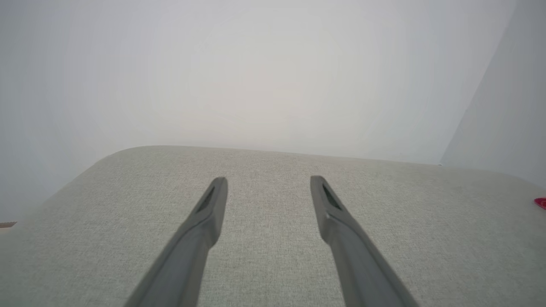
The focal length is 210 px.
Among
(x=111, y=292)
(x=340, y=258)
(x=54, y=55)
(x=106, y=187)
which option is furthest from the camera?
(x=54, y=55)

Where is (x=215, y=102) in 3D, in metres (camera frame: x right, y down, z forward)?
(-0.167, -0.125, 0.609)

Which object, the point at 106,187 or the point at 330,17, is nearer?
the point at 106,187

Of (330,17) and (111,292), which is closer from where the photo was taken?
(111,292)

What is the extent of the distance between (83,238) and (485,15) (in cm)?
99.9

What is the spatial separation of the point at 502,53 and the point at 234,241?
883mm

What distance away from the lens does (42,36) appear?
1.665 ft

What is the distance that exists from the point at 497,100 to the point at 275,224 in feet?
2.60

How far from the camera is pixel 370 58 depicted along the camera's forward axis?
22.88 inches

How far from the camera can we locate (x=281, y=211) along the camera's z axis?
11.76 inches

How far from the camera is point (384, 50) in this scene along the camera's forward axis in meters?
0.57

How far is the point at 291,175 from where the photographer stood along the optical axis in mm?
387

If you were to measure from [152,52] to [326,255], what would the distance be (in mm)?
617

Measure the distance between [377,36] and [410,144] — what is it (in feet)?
1.24

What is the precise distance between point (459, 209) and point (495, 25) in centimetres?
60.0

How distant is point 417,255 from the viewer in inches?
9.81

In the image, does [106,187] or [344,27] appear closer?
[106,187]

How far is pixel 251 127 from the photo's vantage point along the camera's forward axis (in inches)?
25.43

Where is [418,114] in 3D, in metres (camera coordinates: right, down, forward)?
(0.470, -0.100, 0.661)

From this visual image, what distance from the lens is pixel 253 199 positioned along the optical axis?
1.045 ft

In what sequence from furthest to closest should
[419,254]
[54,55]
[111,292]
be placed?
[54,55] > [419,254] > [111,292]

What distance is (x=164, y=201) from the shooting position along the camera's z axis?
1.014ft

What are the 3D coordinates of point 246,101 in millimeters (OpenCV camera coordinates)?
(-76, -130, 614)
